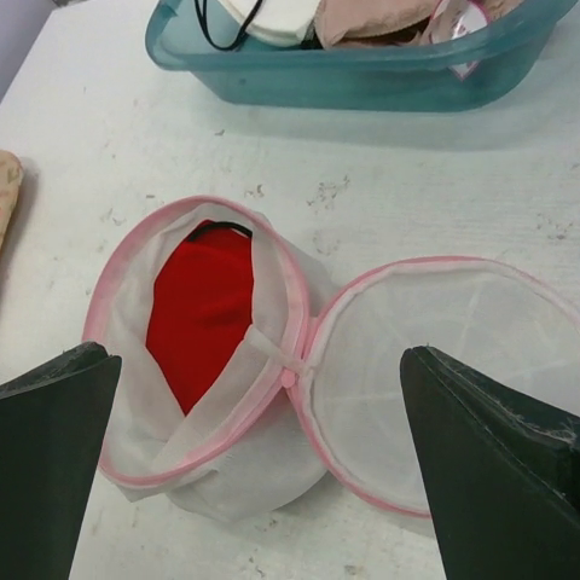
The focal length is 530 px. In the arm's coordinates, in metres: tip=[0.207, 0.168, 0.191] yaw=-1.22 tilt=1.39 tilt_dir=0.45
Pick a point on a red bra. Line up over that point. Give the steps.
Red bra: at (203, 308)
Spot straight below the gripper: (402, 452)
Offset right in the picture ≈ -0.117 m
Offset up in the picture ≈ 0.100 m
Picture right, in the arm's axes = (cos(yaw), sin(yaw)) = (cos(-1.22), sin(-1.22)) = (0.344, -0.939)
Picture up, in the arm's axes = (-sin(yaw), cos(yaw)) = (0.939, 0.344)
Move = offset right · picture right + offset up · picture up = -0.117 · (0.344, -0.939) + 0.100 · (0.939, 0.344) = (0.054, 0.144) m
Target = tip + move = (0.207, 0.168) + (0.054, 0.144) = (0.261, 0.312) m
Distance to move = √(0.054² + 0.144²) = 0.154 m
Lined up already (within 0.02 m)? 0.154 ≥ 0.02, so no
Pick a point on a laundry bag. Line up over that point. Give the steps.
Laundry bag: at (199, 351)
Spot straight below the gripper: (402, 452)
Offset right in the picture ≈ -0.118 m
Offset up in the picture ≈ 0.071 m
Picture right, in the arm's axes = (cos(yaw), sin(yaw)) = (cos(-1.22), sin(-1.22)) = (0.344, -0.939)
Picture up, in the arm's axes = (-sin(yaw), cos(yaw)) = (0.939, 0.344)
Move = offset right · picture right + offset up · picture up = -0.118 · (0.344, -0.939) + 0.071 · (0.939, 0.344) = (0.026, 0.135) m
Target = tip + move = (0.207, 0.168) + (0.026, 0.135) = (0.233, 0.303) m
Distance to move = √(0.026² + 0.135²) = 0.137 m
Lined up already (within 0.02 m)? 0.137 ≥ 0.02, so no
